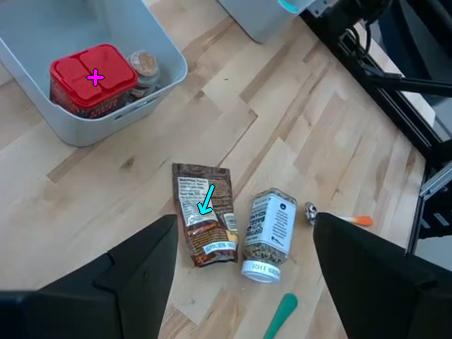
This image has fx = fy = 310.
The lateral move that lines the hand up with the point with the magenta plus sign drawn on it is 118mm left.
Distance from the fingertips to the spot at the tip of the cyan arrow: 247mm.
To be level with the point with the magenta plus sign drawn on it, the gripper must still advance 176mm.
